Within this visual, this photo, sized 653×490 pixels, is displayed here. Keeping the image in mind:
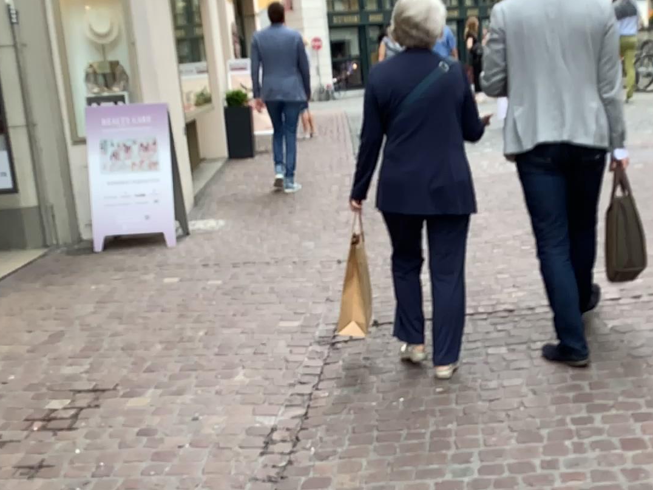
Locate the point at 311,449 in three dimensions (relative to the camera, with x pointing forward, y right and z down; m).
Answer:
(3.57, -0.05, 0.75)

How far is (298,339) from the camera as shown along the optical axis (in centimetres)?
487

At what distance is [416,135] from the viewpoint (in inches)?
151

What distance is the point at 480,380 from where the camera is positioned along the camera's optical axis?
13.1 feet

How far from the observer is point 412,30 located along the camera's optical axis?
375 centimetres

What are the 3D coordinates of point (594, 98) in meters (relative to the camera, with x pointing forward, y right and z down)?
(3.81, 1.07, -0.59)

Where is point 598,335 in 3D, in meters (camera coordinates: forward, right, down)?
(4.30, 1.23, 0.41)

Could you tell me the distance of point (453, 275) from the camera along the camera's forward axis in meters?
4.03

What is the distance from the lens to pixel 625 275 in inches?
162

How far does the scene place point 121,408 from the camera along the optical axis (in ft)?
13.6

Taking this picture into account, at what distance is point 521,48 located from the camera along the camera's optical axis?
151 inches

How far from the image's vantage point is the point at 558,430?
3.41 metres
